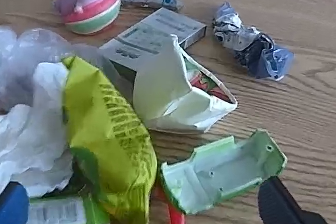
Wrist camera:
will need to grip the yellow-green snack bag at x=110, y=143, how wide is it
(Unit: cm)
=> 3.6
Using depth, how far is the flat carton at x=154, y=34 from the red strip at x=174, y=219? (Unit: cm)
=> 16.8
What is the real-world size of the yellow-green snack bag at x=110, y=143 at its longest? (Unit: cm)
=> 9.4
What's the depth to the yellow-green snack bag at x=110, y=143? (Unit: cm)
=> 13.8
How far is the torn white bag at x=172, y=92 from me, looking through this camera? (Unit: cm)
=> 17.4
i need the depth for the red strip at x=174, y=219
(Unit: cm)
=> 17.1
